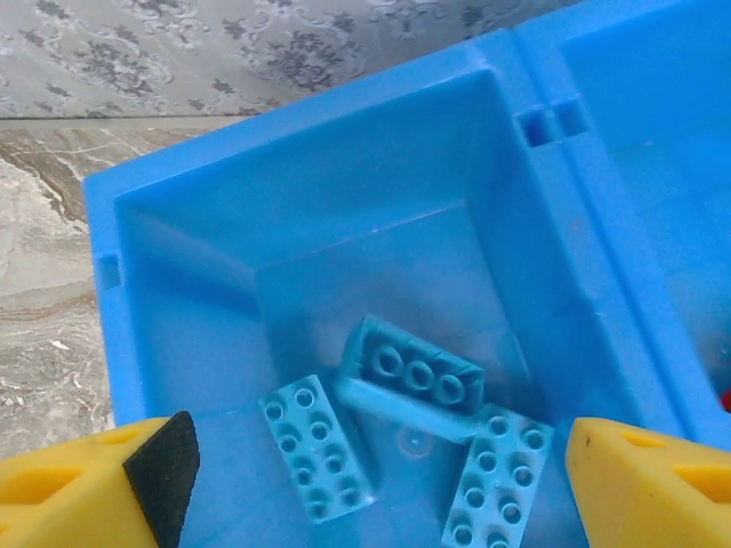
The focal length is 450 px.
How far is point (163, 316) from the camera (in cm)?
15.7
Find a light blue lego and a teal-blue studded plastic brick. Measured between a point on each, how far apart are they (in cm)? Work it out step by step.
Light blue lego: at (318, 442), depth ≈ 20.7 cm
Teal-blue studded plastic brick: at (400, 377), depth ≈ 19.2 cm
Gap across the image ≈ 5.0 cm
Depth gap = 20.7 - 19.2 = 1.5 cm
Total distance = √(gap across the image² + depth gap²) = √(5.0² + 1.5²) = 5.2 cm
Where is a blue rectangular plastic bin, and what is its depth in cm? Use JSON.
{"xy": [643, 67], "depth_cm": 15.9}
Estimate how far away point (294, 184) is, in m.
0.172
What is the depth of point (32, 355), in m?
0.269
